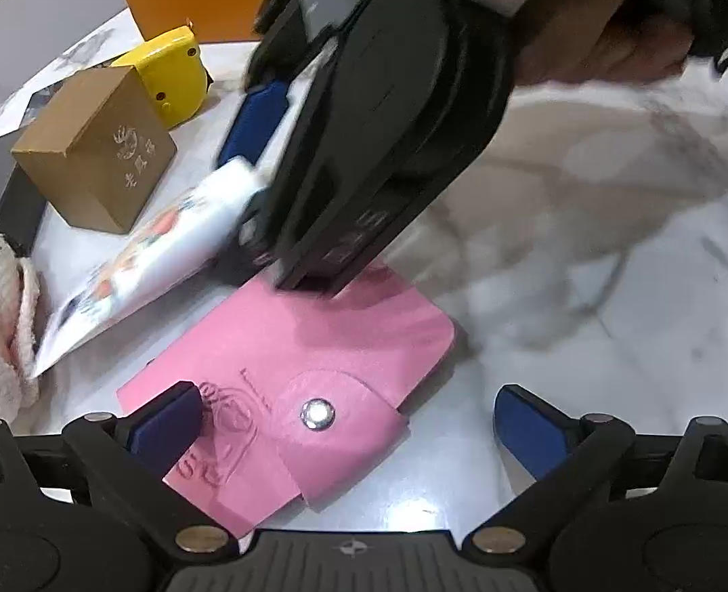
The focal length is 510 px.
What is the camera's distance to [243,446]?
0.145m

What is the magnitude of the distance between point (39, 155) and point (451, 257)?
170 millimetres

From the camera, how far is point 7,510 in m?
0.056

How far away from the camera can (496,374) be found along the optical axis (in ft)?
0.529

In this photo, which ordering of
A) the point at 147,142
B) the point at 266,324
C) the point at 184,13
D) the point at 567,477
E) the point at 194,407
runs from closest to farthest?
the point at 567,477 < the point at 194,407 < the point at 266,324 < the point at 147,142 < the point at 184,13

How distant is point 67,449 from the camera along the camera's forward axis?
0.085 metres

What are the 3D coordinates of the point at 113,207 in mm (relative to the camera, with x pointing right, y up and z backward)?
(-108, 37, -197)

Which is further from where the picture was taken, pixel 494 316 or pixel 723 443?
pixel 494 316

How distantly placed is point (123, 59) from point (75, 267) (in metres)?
0.105

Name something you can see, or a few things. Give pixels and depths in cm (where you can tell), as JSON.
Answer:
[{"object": "marble table", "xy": [655, 259], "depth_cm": 17.4}, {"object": "pink snap-button card holder", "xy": [297, 368]}]

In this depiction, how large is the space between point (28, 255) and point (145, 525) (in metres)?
0.207

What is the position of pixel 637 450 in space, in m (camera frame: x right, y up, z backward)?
(0.056, -0.032, -0.089)

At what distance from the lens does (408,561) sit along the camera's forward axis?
59 mm

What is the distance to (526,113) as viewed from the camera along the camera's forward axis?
0.220 metres

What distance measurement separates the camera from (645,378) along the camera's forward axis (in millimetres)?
153

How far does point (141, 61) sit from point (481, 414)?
215 mm

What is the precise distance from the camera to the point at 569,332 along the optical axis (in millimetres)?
165

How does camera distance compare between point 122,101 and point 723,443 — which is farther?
point 122,101
